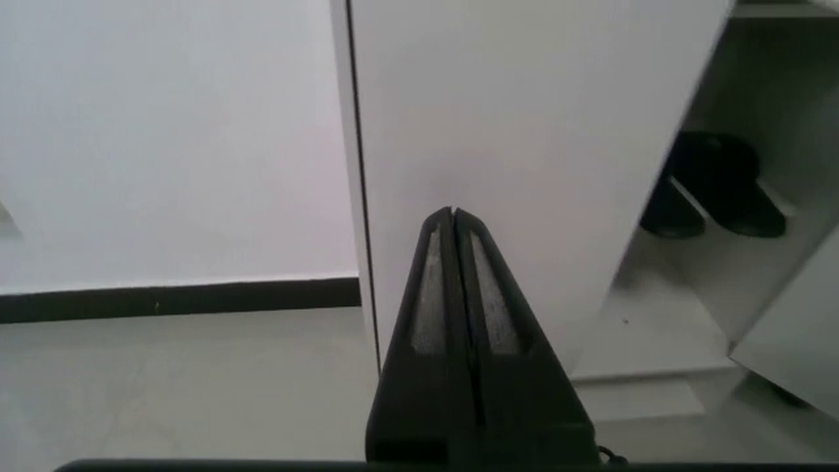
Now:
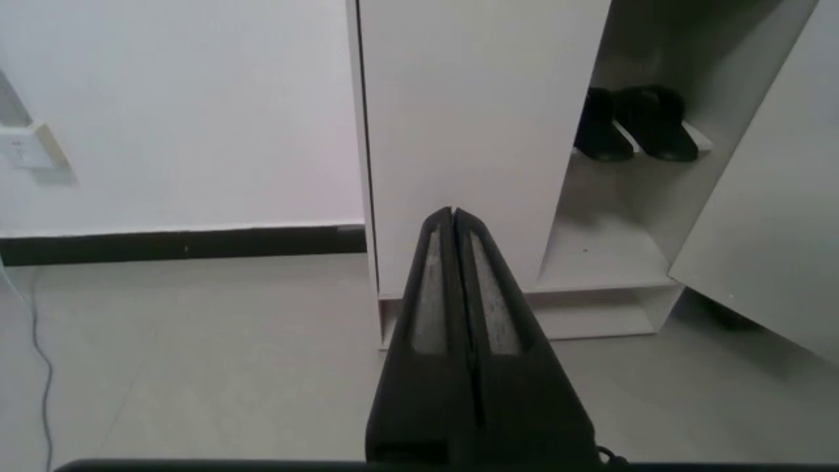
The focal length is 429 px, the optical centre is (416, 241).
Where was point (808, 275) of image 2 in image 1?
out of view
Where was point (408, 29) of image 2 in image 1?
[418, 92]
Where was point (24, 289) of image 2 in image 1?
out of view
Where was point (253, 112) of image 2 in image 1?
[228, 156]
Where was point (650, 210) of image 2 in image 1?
[703, 272]
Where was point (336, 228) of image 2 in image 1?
[328, 281]
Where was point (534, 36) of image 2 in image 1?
[596, 97]
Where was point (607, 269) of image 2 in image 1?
[654, 348]
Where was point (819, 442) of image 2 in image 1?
out of view
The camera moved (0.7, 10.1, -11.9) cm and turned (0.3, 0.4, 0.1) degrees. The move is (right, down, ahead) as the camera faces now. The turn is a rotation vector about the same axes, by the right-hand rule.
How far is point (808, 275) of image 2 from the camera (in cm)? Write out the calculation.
In image 1: out of view, so can't triangulate
Estimated depth ≈ 52.5 cm
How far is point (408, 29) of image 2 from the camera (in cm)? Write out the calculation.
In image 1: (418, 92)
Lens distortion: small
With the camera's turn undone = (418, 92) rotated by (-0.3, -0.4, -0.1) degrees = (415, 95)
Shift in y = 95 − 29 = 66 px
Pixels from centre = 95 − 241 = -146 px
Depth = (focal length × move down − pixels from centre × move ahead) ÷ shift = (429 × 10.1 − (-146) × (-11.9)) ÷ 66 = (4332.9 − 1737.4) ÷ 66 = 2595.5 ÷ 66 = 39.3 cm
